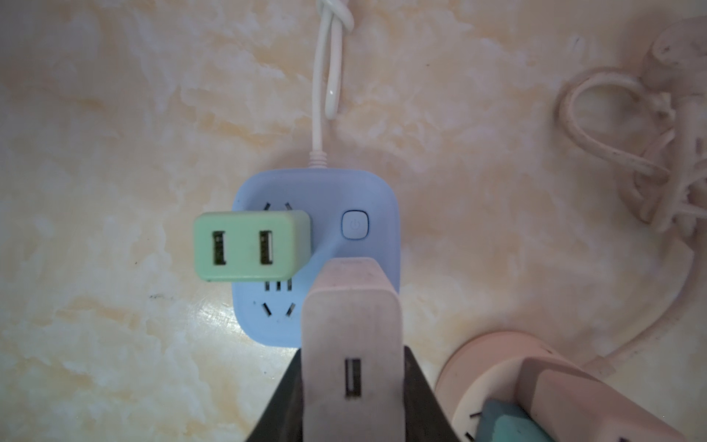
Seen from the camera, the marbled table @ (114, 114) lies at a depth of 16.7 cm.
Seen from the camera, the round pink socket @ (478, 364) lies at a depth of 15.4 cm.
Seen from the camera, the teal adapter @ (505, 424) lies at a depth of 12.9 cm.
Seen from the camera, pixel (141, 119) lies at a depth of 16.8 cm.
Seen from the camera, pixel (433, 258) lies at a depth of 17.2 cm.
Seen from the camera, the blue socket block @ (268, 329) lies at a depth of 14.3 cm.
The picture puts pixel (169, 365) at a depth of 17.5 cm.
